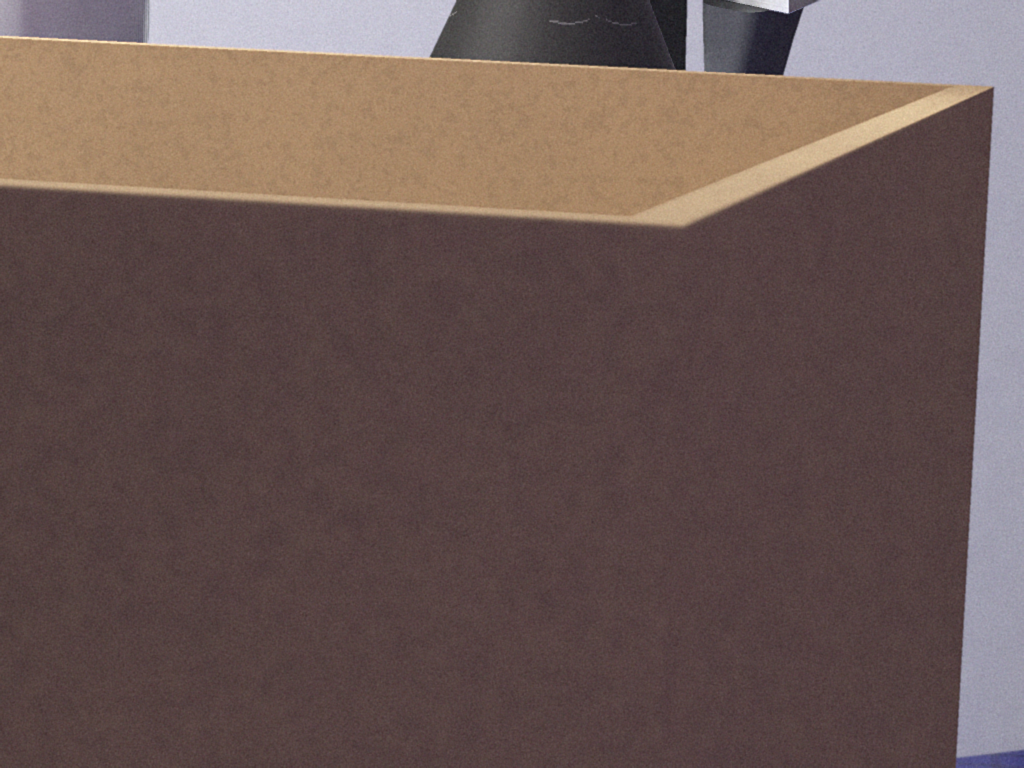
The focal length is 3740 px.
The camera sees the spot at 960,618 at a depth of 66.9 cm.
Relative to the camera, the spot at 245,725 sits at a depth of 39.1 cm.
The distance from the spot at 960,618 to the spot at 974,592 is 375.7 cm.
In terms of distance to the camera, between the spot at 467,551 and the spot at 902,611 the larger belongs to the spot at 902,611.
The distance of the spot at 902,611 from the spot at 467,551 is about 21.0 cm.
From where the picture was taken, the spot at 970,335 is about 65.3 cm away.
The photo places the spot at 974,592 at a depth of 439.2 cm.
